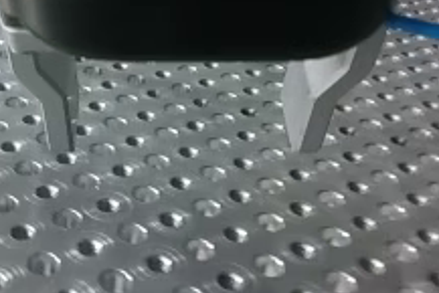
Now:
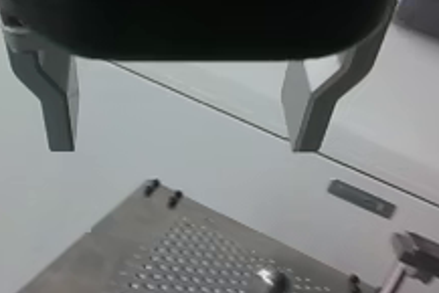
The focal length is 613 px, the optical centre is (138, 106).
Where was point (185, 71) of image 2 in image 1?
out of view
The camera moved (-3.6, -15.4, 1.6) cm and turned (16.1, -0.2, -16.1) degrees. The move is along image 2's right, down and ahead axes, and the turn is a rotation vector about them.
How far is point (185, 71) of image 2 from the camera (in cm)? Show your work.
Match in image 1: out of view, so can't triangulate
Depth ≈ 123.7 cm
